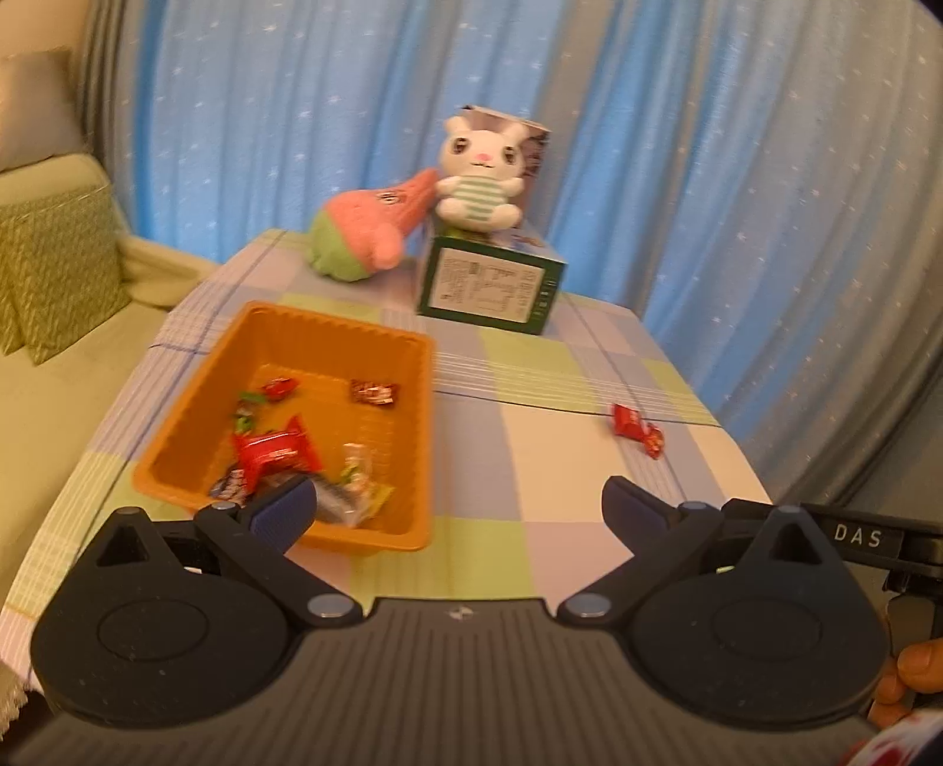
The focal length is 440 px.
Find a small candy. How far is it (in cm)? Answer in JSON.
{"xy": [365, 392], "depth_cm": 46.4}
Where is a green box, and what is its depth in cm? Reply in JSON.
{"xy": [499, 280], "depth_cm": 64.2}
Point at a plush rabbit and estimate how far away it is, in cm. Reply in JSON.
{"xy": [482, 163], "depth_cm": 58.7}
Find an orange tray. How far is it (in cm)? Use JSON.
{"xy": [270, 342], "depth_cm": 46.3}
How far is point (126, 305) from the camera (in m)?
1.001
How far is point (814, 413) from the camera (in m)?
0.958
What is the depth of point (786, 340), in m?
0.939
